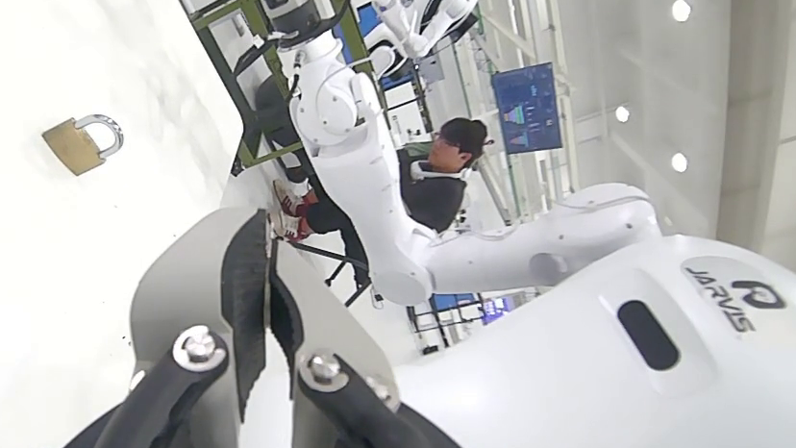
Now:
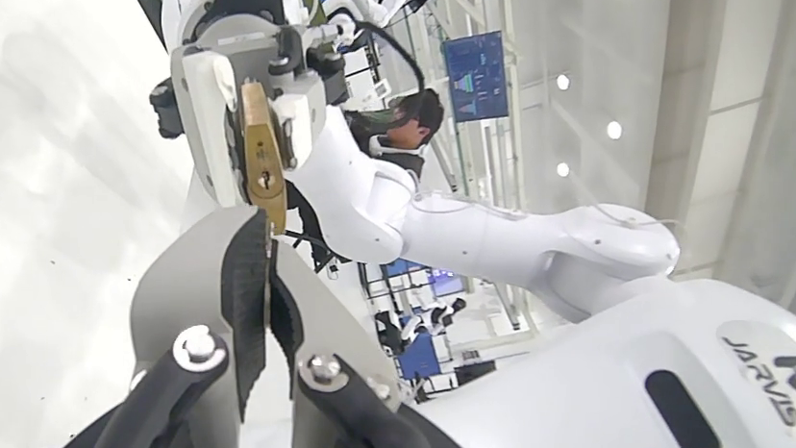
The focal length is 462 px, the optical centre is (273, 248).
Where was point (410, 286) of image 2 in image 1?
[461, 321]
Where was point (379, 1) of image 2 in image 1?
[419, 32]
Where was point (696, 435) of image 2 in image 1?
[659, 349]
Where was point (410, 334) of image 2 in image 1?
hidden
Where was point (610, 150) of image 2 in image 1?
[676, 183]
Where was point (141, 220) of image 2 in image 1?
[186, 190]
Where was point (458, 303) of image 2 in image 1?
hidden
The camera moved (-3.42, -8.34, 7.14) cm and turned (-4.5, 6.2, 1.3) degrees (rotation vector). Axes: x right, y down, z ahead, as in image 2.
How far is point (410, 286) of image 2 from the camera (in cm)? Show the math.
In image 1: (461, 321)
Lens distortion: small
Without the rotation = (461, 321) rotated by (4.5, -6.2, -1.3) degrees = (405, 279)
Parallax in y = 279 − 286 = -7 px, too small to triangulate
Depth ≈ 589.1 cm
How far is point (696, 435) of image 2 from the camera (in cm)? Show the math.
In image 1: (659, 349)
Lens distortion: too large to triangulate
Depth ≈ 28.9 cm
